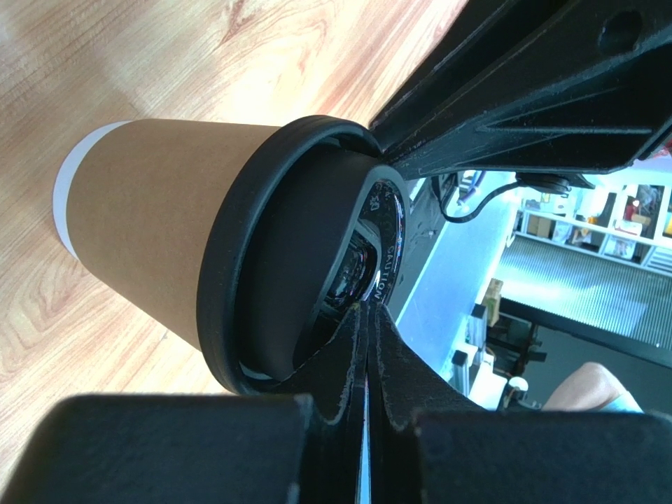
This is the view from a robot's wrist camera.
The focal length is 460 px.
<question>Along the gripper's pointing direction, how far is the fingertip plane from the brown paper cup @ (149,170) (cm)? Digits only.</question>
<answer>2.0</answer>
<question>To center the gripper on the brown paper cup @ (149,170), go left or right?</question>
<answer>left</answer>
